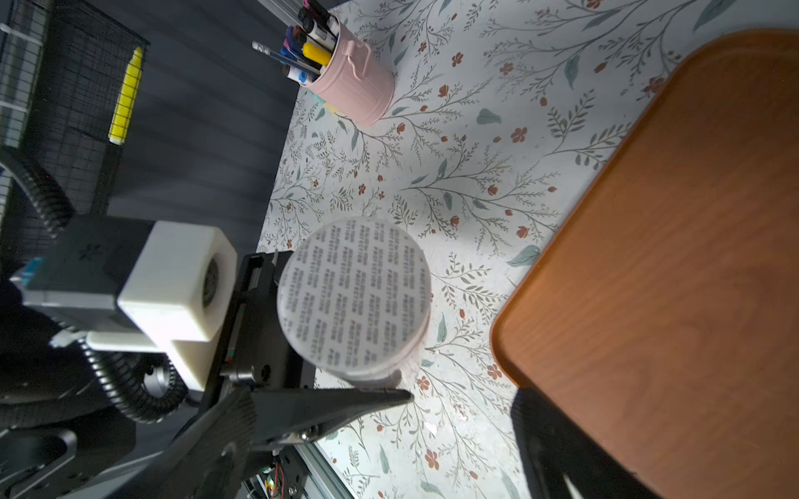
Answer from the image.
Operator: gripper aperture needed for the white printed lid at (353, 290)? Use a full sentence.
Robot: The white printed lid at (353, 290) measures 0.053 m across.
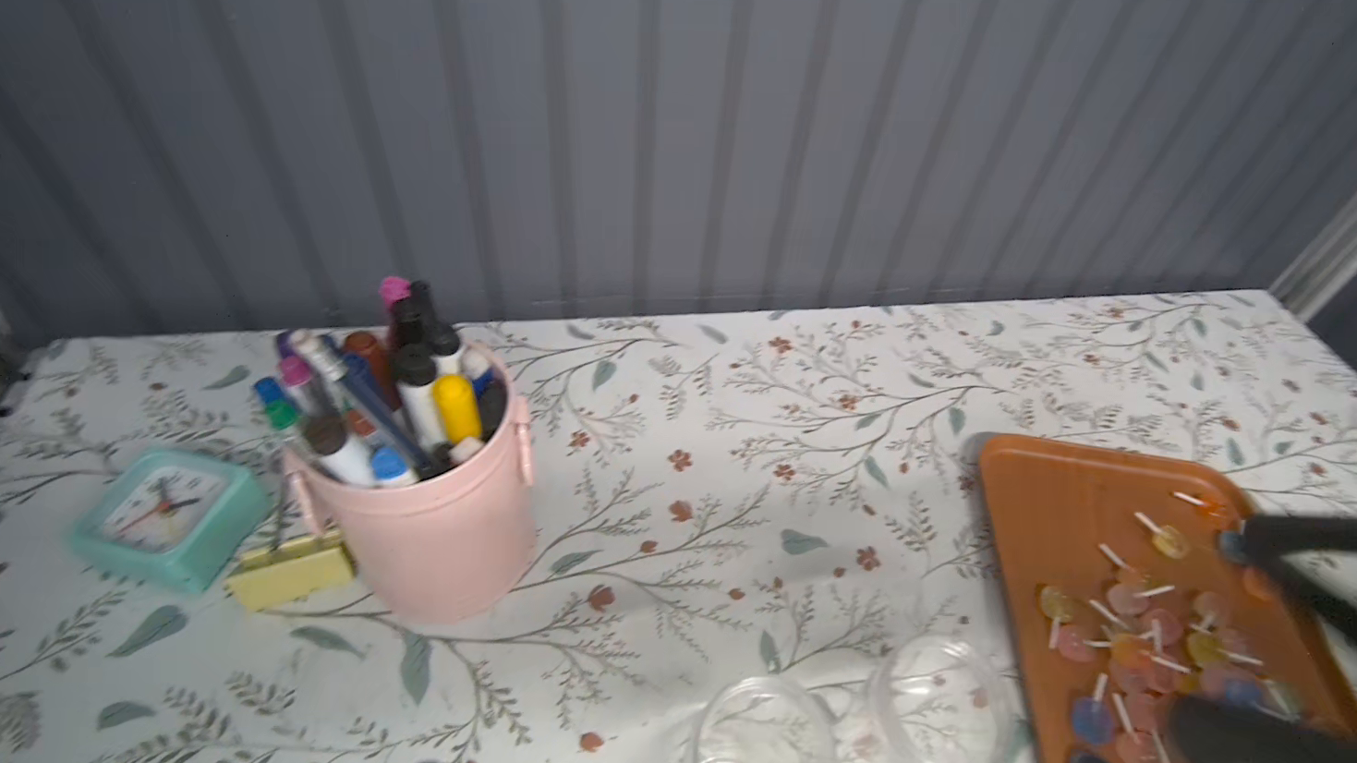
Operator: gripper aperture needed for the teal clock at (176, 514)? Use a full sentence.
Robot: The teal clock at (176, 514) measures 0.070 m across.
